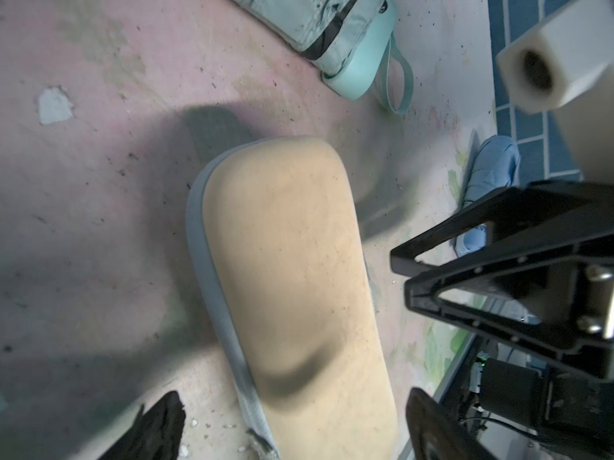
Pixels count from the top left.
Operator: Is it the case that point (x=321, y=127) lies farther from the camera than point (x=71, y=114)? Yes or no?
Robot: yes
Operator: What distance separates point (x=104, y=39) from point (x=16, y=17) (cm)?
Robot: From point (x=104, y=39) to point (x=16, y=17) it is 2.2 cm.
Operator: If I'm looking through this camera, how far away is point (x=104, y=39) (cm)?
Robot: Along the camera's viewing axis, point (x=104, y=39) is 9.6 cm out.
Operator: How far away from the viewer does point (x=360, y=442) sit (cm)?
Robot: Point (x=360, y=442) sits 12.1 cm from the camera.
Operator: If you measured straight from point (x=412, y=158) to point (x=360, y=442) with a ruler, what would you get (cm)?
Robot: The Euclidean distance from point (x=412, y=158) to point (x=360, y=442) measures 21.7 cm.
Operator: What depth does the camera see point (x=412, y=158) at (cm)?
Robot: Measured from the camera, point (x=412, y=158) is 25.1 cm away.
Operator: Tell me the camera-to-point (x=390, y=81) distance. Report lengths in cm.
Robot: Point (x=390, y=81) has a depth from the camera of 22.6 cm.
